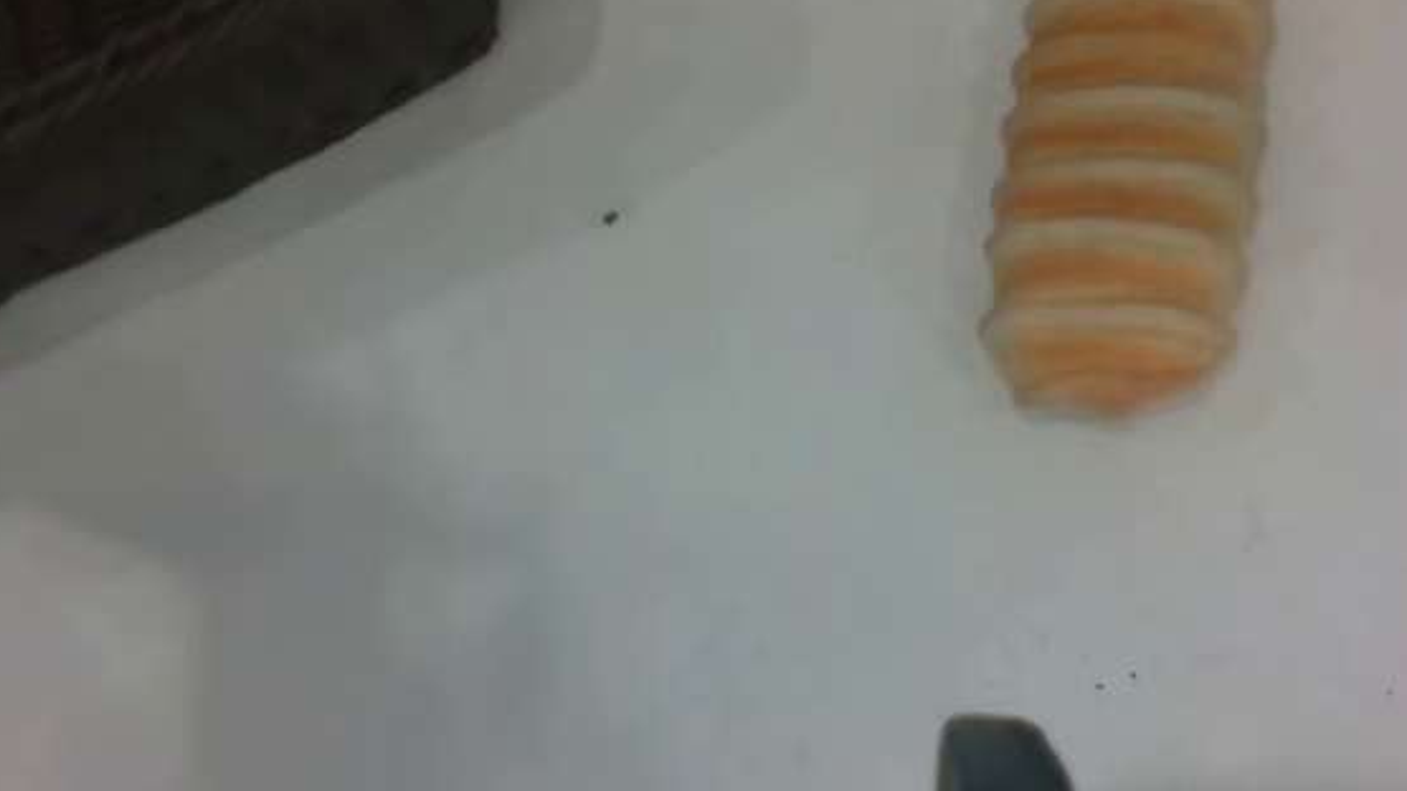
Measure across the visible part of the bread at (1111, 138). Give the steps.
Physical span: about 6.4 cm
Edges: (1005, 125), (1261, 158)
Span in the image = sqrt((1261 - 1005)^2 + (158 - 125)^2) = 258 px
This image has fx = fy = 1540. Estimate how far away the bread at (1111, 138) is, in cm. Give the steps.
Depth = focal length * physical span / span in the image = 1540 * 6.4 / 258 = 38.2 cm
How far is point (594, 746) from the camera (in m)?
0.42
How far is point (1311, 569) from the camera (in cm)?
39.1
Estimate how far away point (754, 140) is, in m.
0.46
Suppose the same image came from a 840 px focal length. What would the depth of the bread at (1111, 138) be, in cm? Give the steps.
Depth = focal length * physical span / span in the image = 840 * 6.4 / 258 = 20.8 cm
